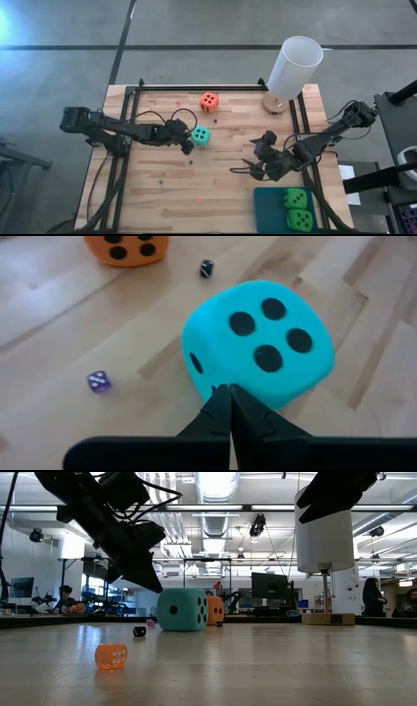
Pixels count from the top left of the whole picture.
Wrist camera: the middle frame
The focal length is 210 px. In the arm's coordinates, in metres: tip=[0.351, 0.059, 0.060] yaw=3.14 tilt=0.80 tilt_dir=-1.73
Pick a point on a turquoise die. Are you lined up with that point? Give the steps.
Turquoise die: at (258, 342)
Spot straight below the gripper: (207, 415)
Offset right in the image: about 0.017 m
Offset up in the image: about 0.027 m
Image right, in the arm's axes = (cos(yaw), sin(yaw)) = (cos(3.14), sin(3.14)) = (-1.000, 0.002)
Image up, in the arm's axes = (-sin(yaw), cos(yaw)) = (-0.002, -1.000)
Move = offset right * image right + offset up * image up = 0.017 * (-1.000, 0.002) + 0.027 * (-0.002, -1.000) = (-0.017, -0.027) m
Target = tip + move = (0.351, 0.059) + (-0.017, -0.027) = (0.334, 0.032) m
Length of the move = sqrt((-0.017)^2 + (-0.027)^2) = 0.032 m
Lined up (within 0.02 m)? 0.032 >= 0.02, so no
